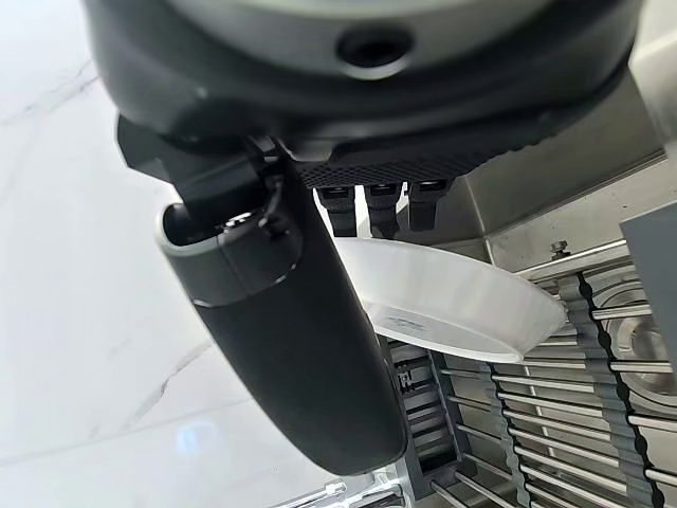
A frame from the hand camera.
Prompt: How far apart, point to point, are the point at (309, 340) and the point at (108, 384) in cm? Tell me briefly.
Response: Roughly 51.7 centimeters.

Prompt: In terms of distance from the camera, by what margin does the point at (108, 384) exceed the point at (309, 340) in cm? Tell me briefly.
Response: Approximately 37.9 centimeters.

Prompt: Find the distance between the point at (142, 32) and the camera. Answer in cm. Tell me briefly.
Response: Close to 4.2 centimeters.

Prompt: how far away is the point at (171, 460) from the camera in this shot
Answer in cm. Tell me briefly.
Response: Depth: 44.9 centimeters.

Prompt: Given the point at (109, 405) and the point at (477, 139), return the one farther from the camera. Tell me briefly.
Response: The point at (109, 405) lies farther out.

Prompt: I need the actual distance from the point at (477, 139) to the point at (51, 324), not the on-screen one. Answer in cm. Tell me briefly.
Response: Straight line: 59.6 centimeters.

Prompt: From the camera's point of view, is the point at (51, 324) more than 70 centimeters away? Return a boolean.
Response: False

